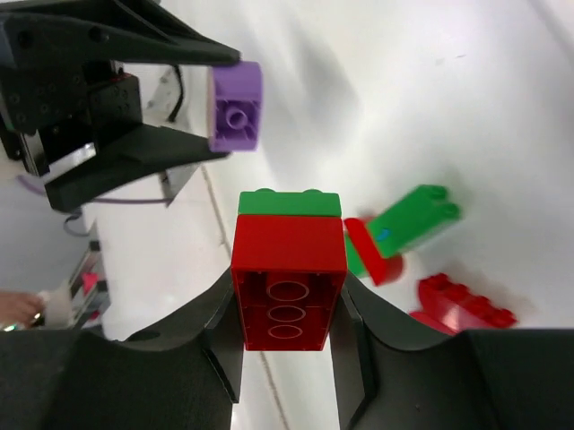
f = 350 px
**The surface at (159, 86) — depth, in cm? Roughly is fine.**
It's 60cm away.

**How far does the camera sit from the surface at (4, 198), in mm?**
Somewhere near 1135mm.

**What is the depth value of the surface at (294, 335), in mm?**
Looks like 131mm.

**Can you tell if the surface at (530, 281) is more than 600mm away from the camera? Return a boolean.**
False

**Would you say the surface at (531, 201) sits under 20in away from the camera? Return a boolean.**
True

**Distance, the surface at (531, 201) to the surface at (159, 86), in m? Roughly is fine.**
Looks like 0.57m.

